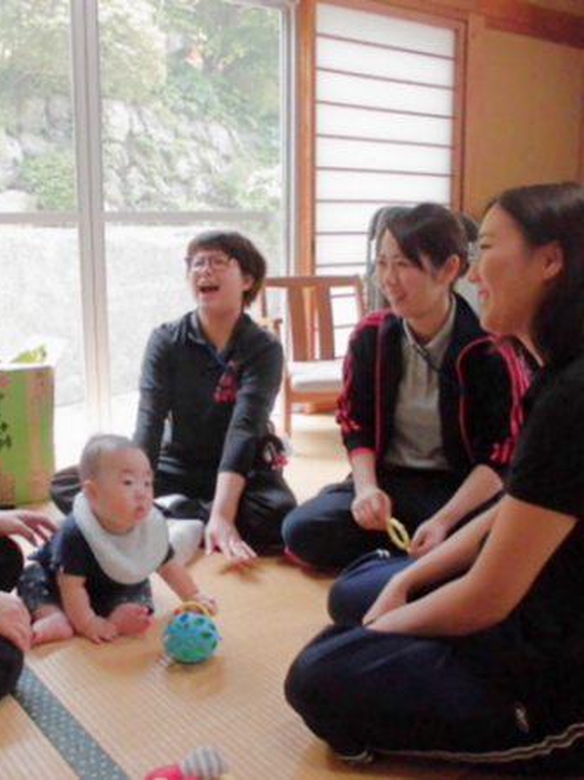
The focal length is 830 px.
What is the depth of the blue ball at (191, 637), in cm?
171.6
